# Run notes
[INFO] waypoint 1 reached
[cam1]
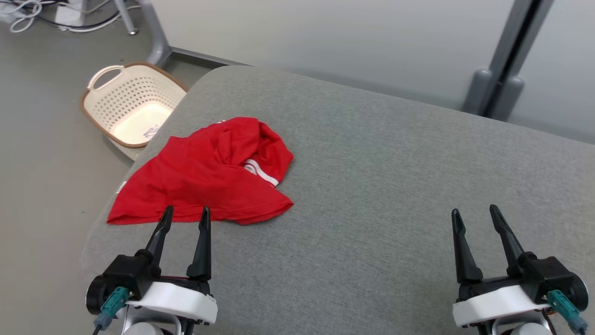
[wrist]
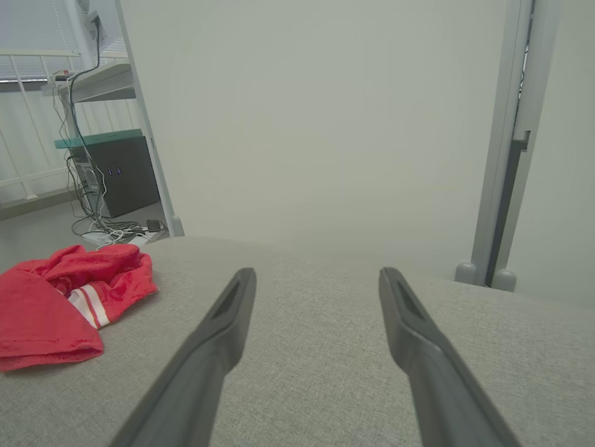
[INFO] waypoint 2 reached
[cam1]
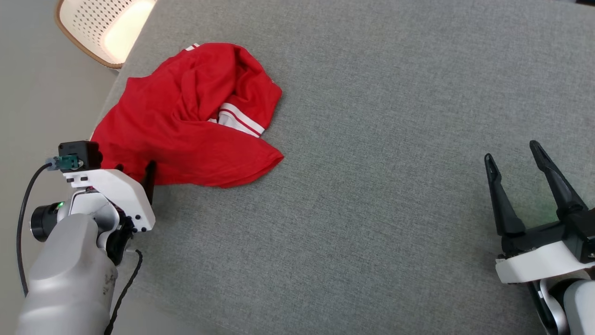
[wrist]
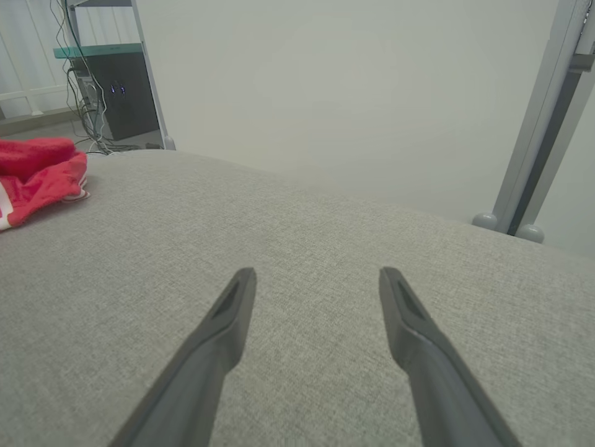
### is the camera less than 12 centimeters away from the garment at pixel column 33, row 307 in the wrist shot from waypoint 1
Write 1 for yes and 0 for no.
0

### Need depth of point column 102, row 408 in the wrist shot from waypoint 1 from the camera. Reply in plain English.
Looking through the camera, point column 102, row 408 in the wrist shot from waypoint 1 is about 21.4 centimeters away.

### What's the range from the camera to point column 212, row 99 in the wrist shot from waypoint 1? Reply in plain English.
Along the camera's viewing axis, point column 212, row 99 in the wrist shot from waypoint 1 is 84.8 centimeters out.

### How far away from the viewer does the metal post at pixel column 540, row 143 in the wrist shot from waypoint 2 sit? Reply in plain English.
Along the camera's viewing axis, the metal post at pixel column 540, row 143 in the wrist shot from waypoint 2 is 44.2 centimeters out.

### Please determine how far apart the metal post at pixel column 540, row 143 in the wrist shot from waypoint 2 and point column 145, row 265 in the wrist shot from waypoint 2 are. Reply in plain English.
Point column 145, row 265 in the wrist shot from waypoint 2 lies at a distance from the metal post at pixel column 540, row 143 in the wrist shot from waypoint 2 of about 54.2 centimeters.

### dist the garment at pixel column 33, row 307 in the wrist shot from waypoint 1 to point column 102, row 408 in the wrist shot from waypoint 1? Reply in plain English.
The garment at pixel column 33, row 307 in the wrist shot from waypoint 1 and point column 102, row 408 in the wrist shot from waypoint 1 are 12.6 centimeters apart.

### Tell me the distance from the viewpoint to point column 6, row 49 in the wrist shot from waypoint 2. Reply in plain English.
The camera is separated from point column 6, row 49 in the wrist shot from waypoint 2 by 198.5 centimeters.

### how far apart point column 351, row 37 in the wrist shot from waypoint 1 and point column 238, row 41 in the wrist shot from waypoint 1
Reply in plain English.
The direct distance between point column 351, row 37 in the wrist shot from waypoint 1 and point column 238, row 41 in the wrist shot from waypoint 1 works out to 28.6 centimeters.

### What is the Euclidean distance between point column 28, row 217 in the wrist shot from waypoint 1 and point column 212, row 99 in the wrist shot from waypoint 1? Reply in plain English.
The Euclidean distance from point column 28, row 217 in the wrist shot from waypoint 1 to point column 212, row 99 in the wrist shot from waypoint 1 measures 208.9 centimeters.

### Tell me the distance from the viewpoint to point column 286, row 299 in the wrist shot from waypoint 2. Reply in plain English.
Seen from the camera, point column 286, row 299 in the wrist shot from waypoint 2 lies at a depth of 16.3 centimeters.

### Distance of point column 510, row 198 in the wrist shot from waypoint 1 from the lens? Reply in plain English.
The picture puts point column 510, row 198 in the wrist shot from waypoint 1 at a depth of 54.1 centimeters.

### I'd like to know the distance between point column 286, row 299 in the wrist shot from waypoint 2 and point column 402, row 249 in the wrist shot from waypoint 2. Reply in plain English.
The 3D distance between point column 286, row 299 in the wrist shot from waypoint 2 and point column 402, row 249 in the wrist shot from waypoint 2 comes to 9.4 centimeters.

